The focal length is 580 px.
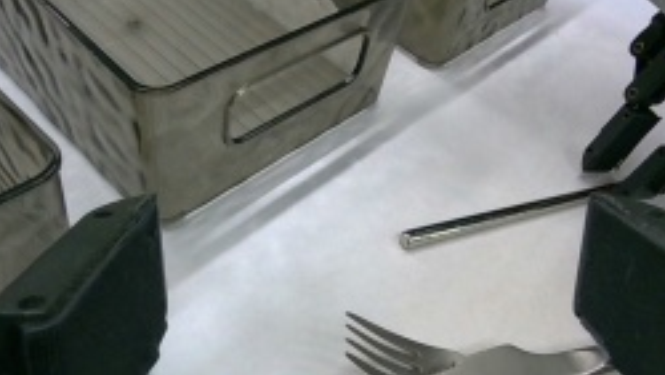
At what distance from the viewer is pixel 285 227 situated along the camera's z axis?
256mm

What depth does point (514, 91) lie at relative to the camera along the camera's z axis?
0.354m

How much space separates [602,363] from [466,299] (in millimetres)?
57

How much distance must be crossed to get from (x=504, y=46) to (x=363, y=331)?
243 mm

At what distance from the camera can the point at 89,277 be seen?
7.2cm

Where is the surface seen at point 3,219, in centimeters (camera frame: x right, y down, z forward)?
(-8.9, 0.9, 15.5)

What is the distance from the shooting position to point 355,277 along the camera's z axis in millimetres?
245

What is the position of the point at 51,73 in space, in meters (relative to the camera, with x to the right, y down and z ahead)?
(-0.117, -0.048, 0.240)

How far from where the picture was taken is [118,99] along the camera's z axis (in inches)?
7.95

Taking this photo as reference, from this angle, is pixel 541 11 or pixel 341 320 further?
pixel 541 11

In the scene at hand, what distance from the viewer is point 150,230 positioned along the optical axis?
91 millimetres

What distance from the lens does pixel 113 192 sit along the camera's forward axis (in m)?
0.251

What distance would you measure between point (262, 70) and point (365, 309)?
4.09 inches

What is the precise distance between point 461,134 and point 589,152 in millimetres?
67

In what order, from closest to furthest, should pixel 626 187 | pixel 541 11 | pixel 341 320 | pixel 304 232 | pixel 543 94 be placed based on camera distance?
1. pixel 341 320
2. pixel 304 232
3. pixel 626 187
4. pixel 543 94
5. pixel 541 11

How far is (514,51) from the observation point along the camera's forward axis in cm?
38.4

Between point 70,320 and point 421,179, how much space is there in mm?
238

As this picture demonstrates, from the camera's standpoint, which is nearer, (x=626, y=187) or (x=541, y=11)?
(x=626, y=187)

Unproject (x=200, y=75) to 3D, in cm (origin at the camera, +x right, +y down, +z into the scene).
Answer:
(-4.5, -3.8, 19.7)

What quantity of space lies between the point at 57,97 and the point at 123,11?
11.0cm

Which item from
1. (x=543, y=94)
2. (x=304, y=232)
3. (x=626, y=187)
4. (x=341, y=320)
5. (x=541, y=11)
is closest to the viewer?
(x=341, y=320)

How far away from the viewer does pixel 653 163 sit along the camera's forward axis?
0.278 meters

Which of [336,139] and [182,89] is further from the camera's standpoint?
[336,139]
